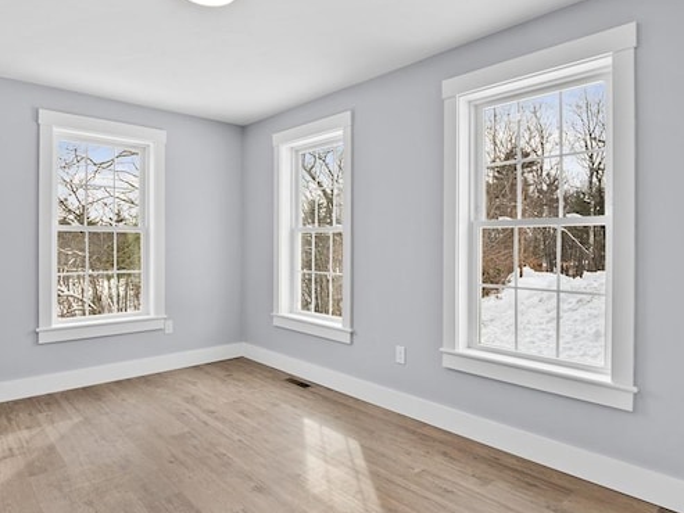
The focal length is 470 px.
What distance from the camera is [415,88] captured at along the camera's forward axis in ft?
11.3

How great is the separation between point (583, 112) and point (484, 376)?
1.65m

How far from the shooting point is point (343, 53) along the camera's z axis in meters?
3.26

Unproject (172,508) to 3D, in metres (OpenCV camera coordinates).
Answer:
(-0.81, 1.20, 2.20)

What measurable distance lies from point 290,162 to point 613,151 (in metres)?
2.96

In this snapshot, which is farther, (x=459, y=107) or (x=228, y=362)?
(x=228, y=362)

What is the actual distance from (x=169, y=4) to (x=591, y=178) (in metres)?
2.51

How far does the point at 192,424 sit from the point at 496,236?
2412 mm

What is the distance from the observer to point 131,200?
4.41m

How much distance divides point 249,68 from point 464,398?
9.14 feet

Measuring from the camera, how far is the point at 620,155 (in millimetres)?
2470

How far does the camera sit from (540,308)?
2.90m

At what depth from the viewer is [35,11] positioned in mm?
2570

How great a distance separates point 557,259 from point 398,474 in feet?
4.98

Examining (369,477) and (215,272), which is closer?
(369,477)

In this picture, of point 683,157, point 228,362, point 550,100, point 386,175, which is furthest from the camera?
point 228,362

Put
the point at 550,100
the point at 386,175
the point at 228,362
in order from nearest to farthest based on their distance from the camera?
the point at 550,100, the point at 386,175, the point at 228,362

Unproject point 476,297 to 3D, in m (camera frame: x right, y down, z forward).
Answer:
(0.89, 0.27, 3.21)

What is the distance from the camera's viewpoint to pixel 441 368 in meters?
3.29

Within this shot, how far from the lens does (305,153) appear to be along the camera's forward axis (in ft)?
15.2

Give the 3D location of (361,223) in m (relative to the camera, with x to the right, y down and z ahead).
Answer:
(0.15, -0.26, 3.86)

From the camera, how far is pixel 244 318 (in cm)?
518

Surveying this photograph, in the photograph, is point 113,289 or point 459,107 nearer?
point 459,107
